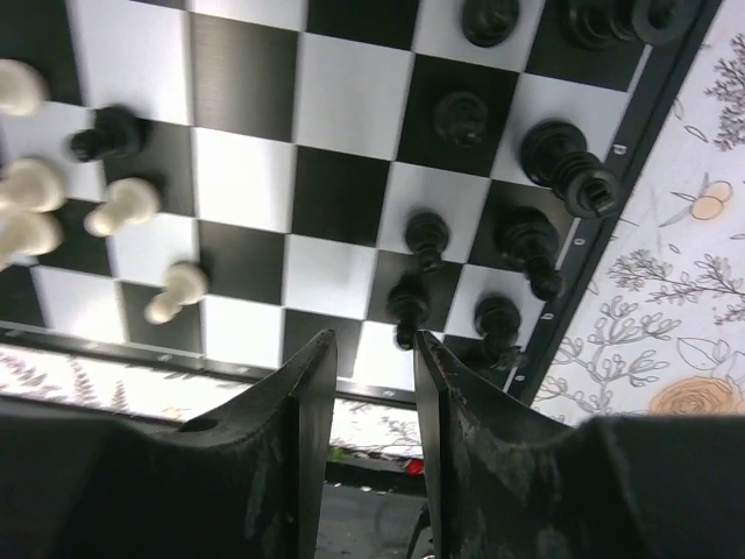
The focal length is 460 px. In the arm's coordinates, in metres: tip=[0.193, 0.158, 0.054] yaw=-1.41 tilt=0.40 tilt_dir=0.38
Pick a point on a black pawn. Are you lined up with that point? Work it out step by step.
Black pawn: at (118, 133)
Where the gripper would land: (379, 303)
Offset right in the picture ≈ -0.077 m
Offset up in the picture ≈ 0.065 m
Picture right, in the arm's axes = (cos(yaw), sin(yaw)) = (cos(-1.41), sin(-1.41)) = (0.160, -0.987)
Picture up, in the arm's axes = (-sin(yaw), cos(yaw)) = (0.987, 0.160)
Move = offset right × picture right + offset up × picture up = -0.077 × (0.160, -0.987) + 0.065 × (0.987, 0.160) = (0.052, 0.086) m
New position = tip + move = (0.193, 0.158) + (0.052, 0.086) = (0.245, 0.244) m
Distance to move = √(0.052² + 0.086²) = 0.100 m
Lined up (within 0.02 m)? 0.100 ≥ 0.02, so no
